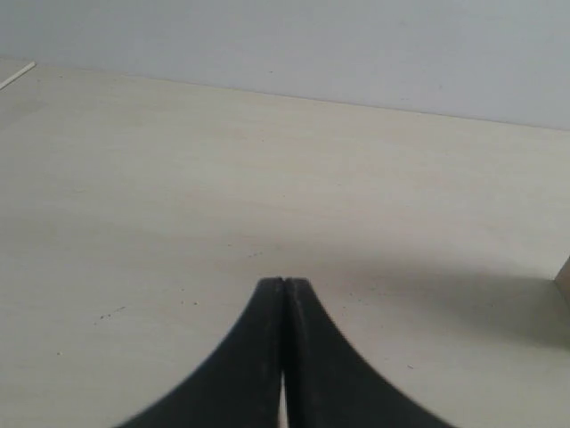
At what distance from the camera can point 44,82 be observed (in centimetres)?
61.6

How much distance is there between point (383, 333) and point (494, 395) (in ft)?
0.27

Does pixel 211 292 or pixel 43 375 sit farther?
pixel 211 292

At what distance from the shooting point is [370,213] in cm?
45.2

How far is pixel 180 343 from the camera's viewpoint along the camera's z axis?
0.30m

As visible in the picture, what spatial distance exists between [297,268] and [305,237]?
43 millimetres

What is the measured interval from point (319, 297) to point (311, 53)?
0.40 metres

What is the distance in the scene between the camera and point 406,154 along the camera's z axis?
0.57 m

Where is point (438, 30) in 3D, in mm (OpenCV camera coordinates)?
(215, -226, 613)

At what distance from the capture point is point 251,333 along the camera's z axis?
0.09 metres

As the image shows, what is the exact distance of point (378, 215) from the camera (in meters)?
0.45

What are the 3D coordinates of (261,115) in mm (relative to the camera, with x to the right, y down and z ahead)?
(-31, -110, 610)

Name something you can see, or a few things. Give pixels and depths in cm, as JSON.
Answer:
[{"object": "cube", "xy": [563, 275], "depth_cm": 39.2}]

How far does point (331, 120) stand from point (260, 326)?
554mm

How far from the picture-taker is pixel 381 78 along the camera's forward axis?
2.149 ft

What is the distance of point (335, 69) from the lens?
2.133ft

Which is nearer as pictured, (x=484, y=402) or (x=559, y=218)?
(x=484, y=402)

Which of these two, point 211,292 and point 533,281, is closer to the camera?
point 211,292
